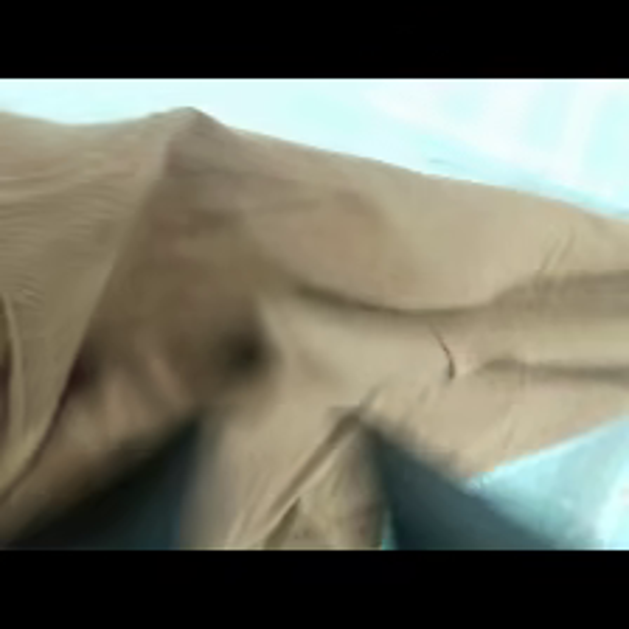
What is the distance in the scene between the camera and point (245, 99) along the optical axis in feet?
0.724

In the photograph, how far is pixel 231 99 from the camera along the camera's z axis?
21.7 cm

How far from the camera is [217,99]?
21.3 centimetres

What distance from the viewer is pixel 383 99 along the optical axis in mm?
264

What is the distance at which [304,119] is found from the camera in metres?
0.240

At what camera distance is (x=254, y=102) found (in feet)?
0.733
